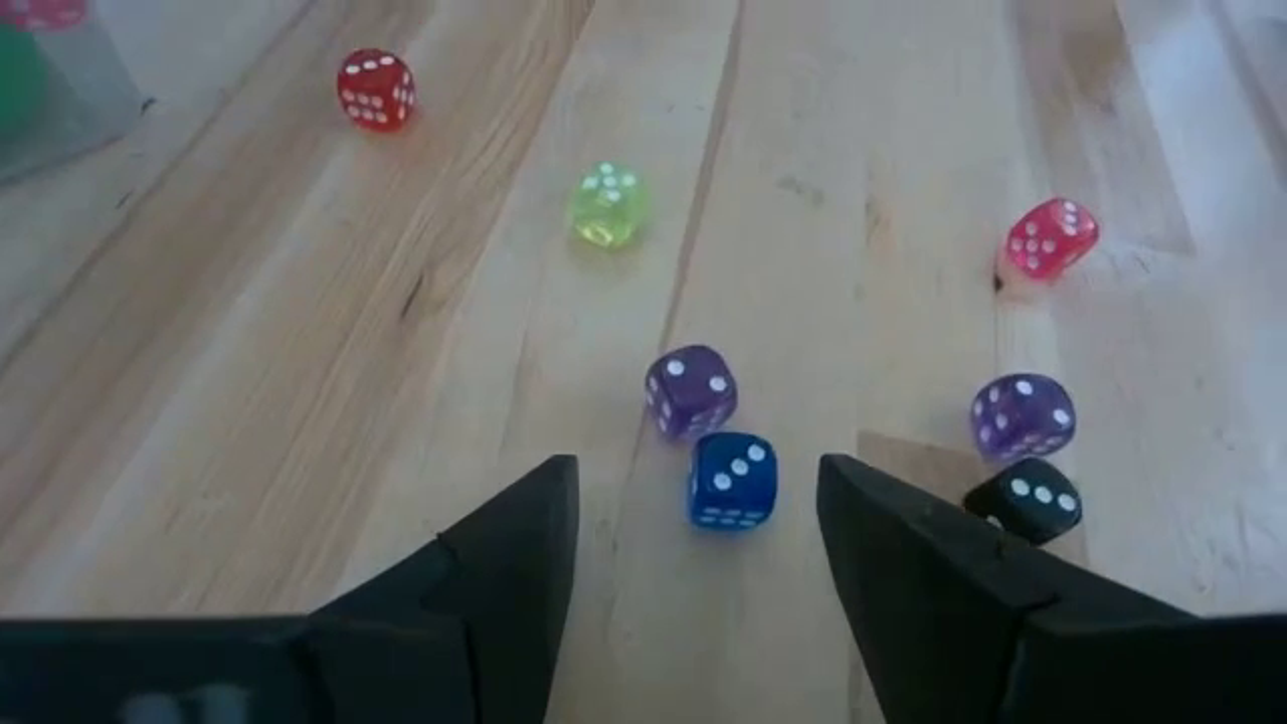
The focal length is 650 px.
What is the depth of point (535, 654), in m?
0.079
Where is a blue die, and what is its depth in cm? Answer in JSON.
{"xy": [732, 483], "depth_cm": 11.0}
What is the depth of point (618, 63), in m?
0.185
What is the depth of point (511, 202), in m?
0.155
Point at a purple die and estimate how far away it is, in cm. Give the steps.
Location: (690, 391)
Edges: (651, 409), (731, 372)
Size in the image = sqrt((731 - 651)^2 + (409 - 372)^2) = 88 px
True size: about 1.6 cm
Depth = focal length * true size / size in the image = 650 * 1.6 / 88 = 11.8 cm
